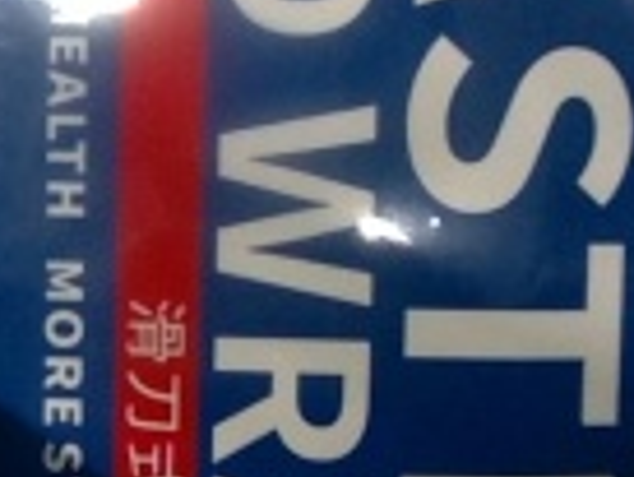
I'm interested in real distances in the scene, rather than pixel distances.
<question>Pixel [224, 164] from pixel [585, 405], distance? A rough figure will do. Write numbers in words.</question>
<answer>One inch.</answer>
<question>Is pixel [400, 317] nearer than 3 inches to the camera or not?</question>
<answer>Yes.</answer>
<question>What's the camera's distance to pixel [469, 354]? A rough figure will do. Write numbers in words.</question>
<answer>Two inches.</answer>
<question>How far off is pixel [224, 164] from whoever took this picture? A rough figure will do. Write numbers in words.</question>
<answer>Two inches.</answer>
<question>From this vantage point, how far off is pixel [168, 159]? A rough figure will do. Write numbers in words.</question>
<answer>Two inches.</answer>
